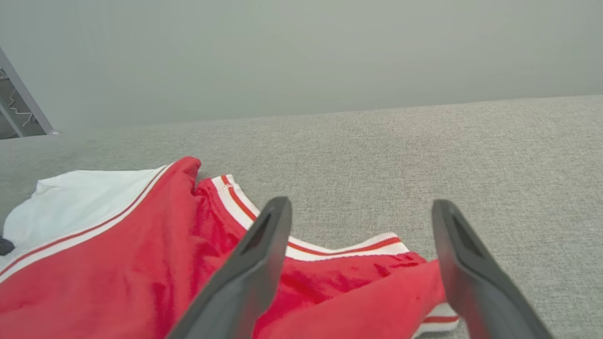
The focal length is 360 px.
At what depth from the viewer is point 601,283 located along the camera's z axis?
15.9 cm

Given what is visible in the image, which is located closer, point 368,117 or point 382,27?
point 368,117

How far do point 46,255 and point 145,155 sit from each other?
0.144 meters

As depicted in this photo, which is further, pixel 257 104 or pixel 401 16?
pixel 257 104

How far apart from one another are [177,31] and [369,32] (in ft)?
1.022

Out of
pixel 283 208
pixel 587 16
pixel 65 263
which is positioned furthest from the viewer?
pixel 587 16

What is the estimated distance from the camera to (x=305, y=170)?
29.1 centimetres

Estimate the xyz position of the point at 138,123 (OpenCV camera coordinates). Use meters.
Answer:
(-0.318, -0.091, 0.746)

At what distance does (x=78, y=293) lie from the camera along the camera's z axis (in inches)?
7.60

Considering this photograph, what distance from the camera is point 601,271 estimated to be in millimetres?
164

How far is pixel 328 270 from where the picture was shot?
0.597 ft

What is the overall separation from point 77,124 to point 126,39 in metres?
0.258

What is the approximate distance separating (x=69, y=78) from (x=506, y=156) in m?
0.768

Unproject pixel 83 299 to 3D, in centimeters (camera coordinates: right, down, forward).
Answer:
(-10.7, 6.4, 18.6)

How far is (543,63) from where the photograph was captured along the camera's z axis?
19.15 inches

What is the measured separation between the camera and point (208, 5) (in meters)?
0.566

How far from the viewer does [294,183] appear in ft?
0.914

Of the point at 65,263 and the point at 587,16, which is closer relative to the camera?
the point at 65,263

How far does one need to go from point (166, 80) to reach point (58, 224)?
43.6 centimetres

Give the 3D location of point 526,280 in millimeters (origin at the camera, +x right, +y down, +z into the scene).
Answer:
(117, 58, 170)

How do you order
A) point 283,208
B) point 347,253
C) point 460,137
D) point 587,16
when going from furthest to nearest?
1. point 587,16
2. point 460,137
3. point 347,253
4. point 283,208

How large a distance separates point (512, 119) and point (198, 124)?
13.21 inches

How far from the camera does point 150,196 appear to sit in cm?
27.6
